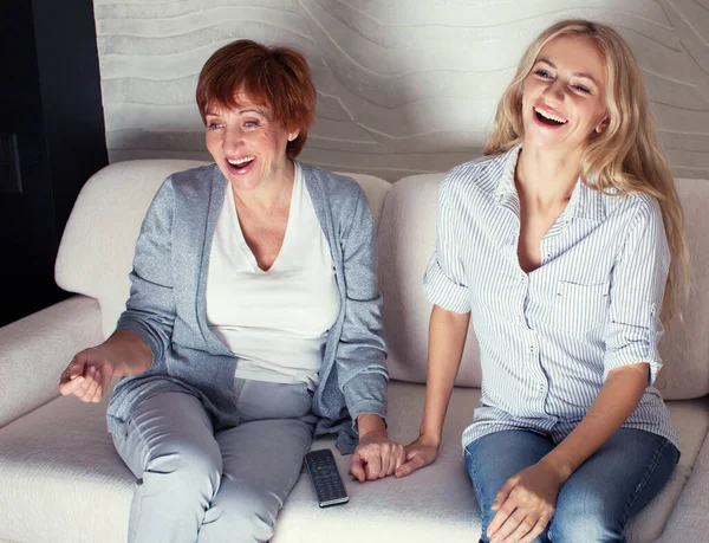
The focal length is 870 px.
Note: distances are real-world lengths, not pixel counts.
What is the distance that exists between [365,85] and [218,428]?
3.24 ft

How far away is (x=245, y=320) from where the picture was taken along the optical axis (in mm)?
1788

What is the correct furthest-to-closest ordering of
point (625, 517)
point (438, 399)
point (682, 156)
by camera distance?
point (682, 156) → point (438, 399) → point (625, 517)

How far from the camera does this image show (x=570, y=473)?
1416 millimetres

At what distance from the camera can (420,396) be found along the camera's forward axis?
6.60 ft

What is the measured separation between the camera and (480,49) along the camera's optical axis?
2.13 meters

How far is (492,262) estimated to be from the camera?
1599mm

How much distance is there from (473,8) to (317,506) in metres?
1.25

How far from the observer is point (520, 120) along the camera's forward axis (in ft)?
5.59

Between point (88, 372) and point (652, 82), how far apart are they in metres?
1.43

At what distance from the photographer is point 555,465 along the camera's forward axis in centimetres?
141

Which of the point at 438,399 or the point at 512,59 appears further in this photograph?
the point at 512,59

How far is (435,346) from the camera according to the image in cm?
173

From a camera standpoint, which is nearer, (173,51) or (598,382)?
(598,382)

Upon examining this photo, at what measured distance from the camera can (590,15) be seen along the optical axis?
2.04 m

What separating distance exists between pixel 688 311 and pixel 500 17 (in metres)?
0.82

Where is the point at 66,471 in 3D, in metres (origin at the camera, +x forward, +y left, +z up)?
(1.65, 0.55, -0.38)

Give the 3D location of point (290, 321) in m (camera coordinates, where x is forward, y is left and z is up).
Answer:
(1.79, 0.13, -0.10)

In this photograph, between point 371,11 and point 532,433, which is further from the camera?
point 371,11

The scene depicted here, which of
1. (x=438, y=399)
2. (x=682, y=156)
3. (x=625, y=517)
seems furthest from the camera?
(x=682, y=156)

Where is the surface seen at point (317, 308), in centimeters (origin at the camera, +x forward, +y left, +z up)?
(179, 8, -8)

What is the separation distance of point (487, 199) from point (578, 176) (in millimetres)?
170

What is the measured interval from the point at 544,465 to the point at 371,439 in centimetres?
37
